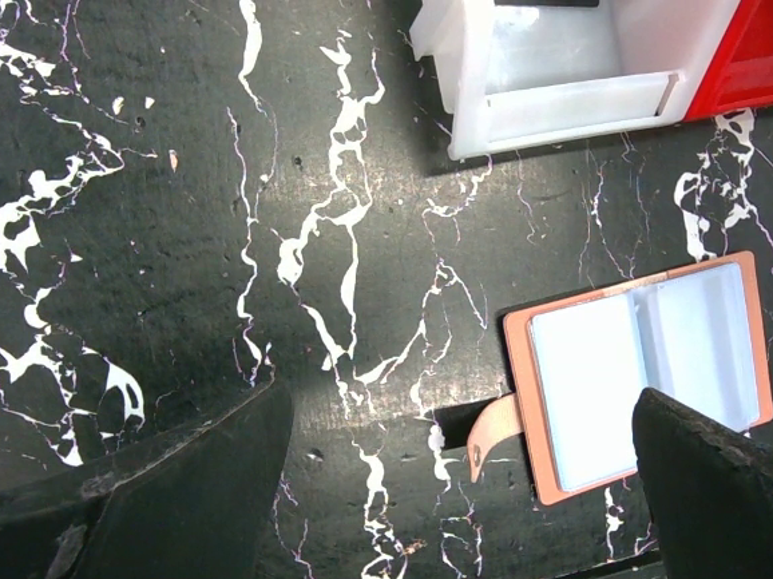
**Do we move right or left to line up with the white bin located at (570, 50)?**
Right.

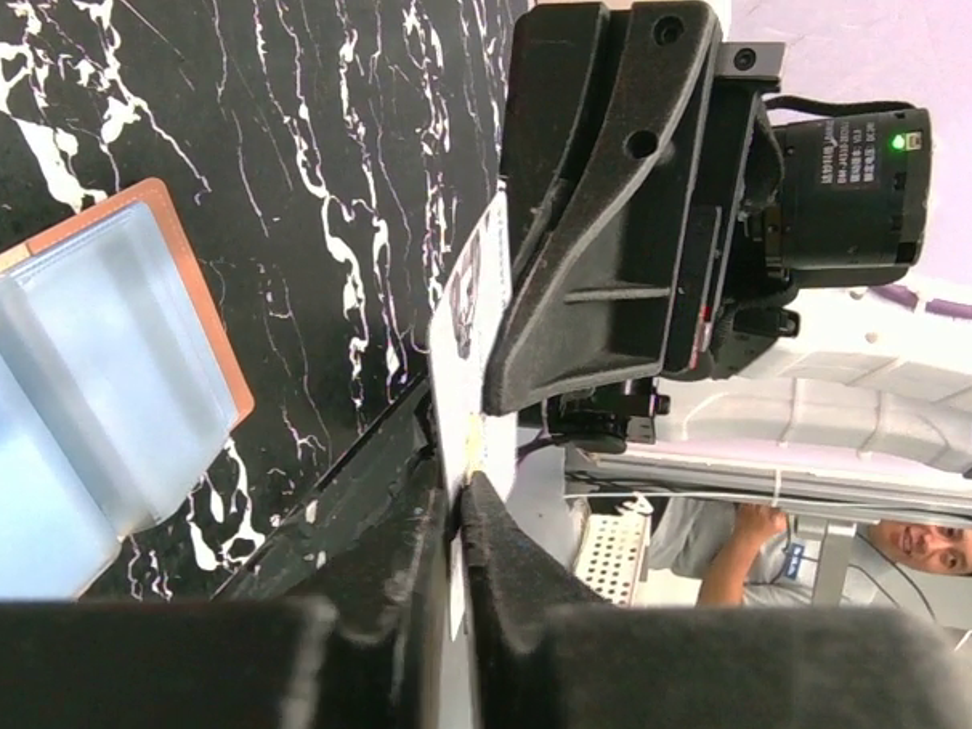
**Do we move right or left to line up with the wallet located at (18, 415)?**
Left.

